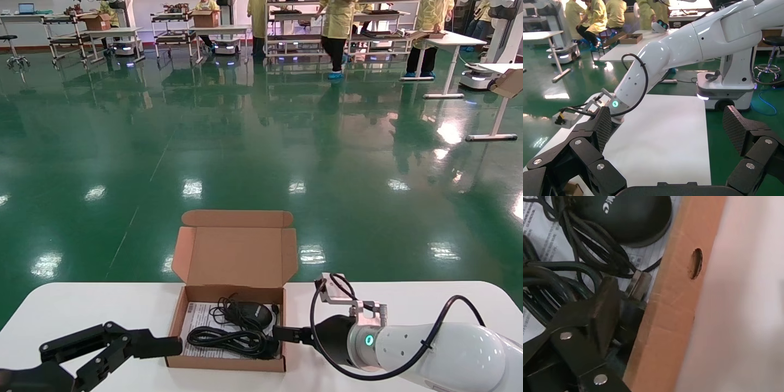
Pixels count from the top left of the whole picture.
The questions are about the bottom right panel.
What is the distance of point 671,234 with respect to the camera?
162 millimetres

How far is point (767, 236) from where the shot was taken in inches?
7.56

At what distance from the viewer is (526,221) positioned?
0.283 meters

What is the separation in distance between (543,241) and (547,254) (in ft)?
0.046

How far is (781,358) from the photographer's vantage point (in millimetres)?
176

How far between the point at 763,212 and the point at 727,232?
27 mm

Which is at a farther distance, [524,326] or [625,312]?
[524,326]

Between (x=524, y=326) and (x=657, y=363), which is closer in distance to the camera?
(x=657, y=363)

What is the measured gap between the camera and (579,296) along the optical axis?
0.202 m

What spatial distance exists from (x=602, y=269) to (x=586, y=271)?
13mm

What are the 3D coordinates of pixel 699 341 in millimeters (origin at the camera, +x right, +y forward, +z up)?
(30, 200, -30)

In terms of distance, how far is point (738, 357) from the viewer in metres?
0.187

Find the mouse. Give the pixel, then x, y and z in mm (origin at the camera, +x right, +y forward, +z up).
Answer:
[619,199], at (-22, 200, 61)

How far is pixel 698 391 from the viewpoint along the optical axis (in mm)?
194

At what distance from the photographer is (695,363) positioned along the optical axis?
198 millimetres

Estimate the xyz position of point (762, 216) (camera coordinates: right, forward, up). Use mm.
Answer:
(72, 196, 51)

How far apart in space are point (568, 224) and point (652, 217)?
0.187 feet
